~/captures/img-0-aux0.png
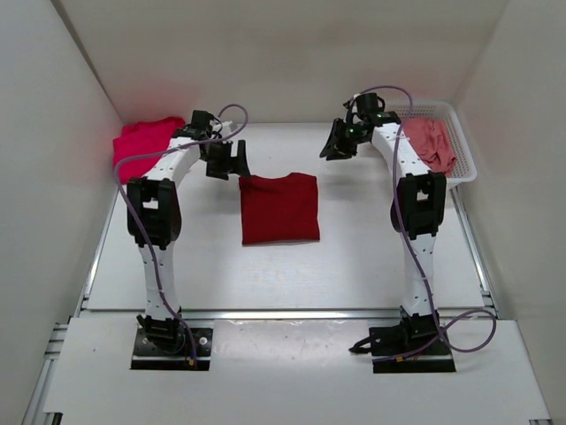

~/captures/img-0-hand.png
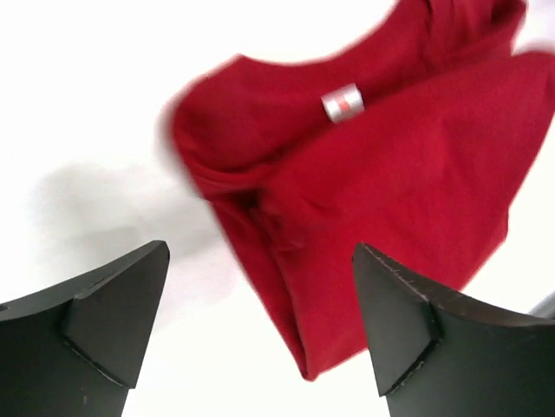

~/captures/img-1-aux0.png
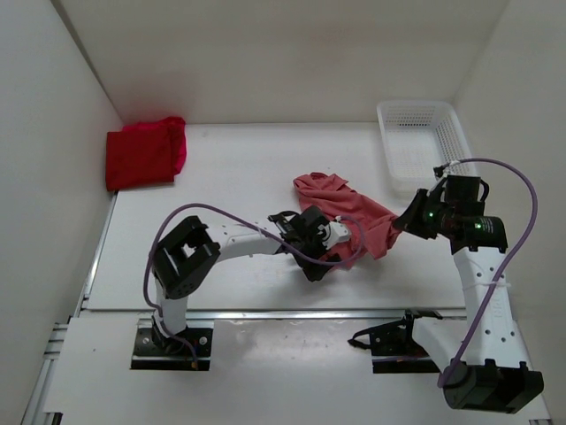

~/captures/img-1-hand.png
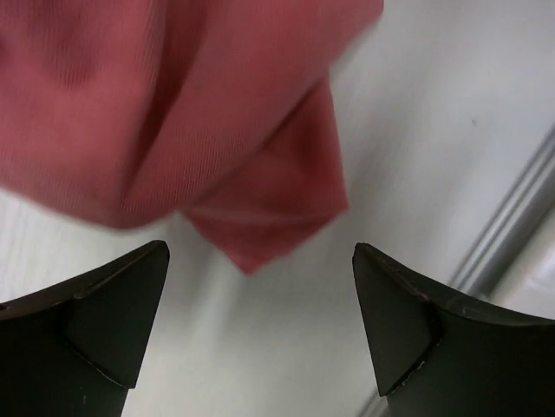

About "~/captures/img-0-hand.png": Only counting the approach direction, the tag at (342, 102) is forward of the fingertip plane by 4.0 in.
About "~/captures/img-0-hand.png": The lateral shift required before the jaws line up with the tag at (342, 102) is 1.9 in to the right.
